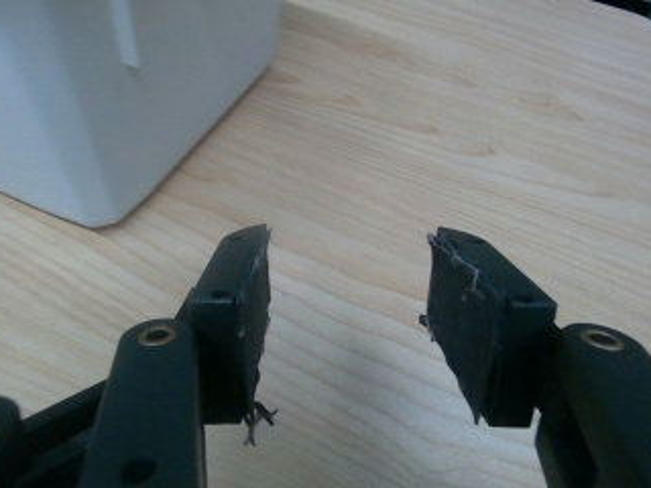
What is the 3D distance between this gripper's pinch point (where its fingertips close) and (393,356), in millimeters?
68

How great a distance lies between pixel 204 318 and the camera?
7.3cm

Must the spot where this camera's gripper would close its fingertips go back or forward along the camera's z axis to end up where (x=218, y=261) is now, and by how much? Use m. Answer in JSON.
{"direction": "back", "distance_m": 0.026}

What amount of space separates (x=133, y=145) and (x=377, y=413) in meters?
0.13

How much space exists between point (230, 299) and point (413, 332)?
11.5 centimetres

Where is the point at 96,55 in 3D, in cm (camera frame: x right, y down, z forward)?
(-6.9, -5.6, 12.9)

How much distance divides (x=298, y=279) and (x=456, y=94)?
170mm

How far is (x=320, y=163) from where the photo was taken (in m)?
0.22

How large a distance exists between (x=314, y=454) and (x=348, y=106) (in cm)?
18.4

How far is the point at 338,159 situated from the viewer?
8.89 inches

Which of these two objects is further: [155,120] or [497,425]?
[155,120]

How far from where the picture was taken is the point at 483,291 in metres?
0.08

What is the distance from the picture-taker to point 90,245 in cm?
17.4

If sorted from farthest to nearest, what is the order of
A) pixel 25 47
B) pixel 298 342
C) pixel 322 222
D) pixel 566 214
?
pixel 566 214
pixel 322 222
pixel 298 342
pixel 25 47

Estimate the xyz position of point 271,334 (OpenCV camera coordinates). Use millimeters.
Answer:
(-20, 34, 164)

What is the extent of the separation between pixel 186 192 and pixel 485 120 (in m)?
0.18

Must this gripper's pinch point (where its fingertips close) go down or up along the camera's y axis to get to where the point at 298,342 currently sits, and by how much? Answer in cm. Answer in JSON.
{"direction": "down", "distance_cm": 3.0}

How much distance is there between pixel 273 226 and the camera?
194 millimetres

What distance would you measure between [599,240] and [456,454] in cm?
13.4

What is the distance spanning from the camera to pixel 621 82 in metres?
0.31

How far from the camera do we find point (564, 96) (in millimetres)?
290

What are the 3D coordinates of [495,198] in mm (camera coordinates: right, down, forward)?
(85, -23, 226)

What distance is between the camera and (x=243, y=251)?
9.2cm

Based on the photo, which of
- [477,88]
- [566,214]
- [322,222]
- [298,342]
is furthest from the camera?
[477,88]

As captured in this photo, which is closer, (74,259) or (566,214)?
(74,259)

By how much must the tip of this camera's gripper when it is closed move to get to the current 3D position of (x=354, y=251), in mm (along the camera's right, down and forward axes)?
(9, -3, 80)
